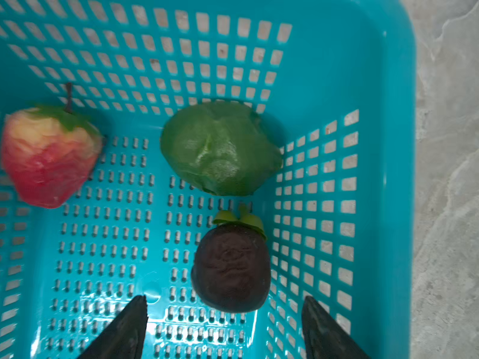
If I want a cropped picture showing the red-pink fruit near x=48, y=156 without the dark green avocado, should I cut from the left or right side?
Answer: right
If I'm facing the camera, should I look to my left or right of the red-pink fruit near x=48, y=156 to find the dark green avocado?
Answer: left
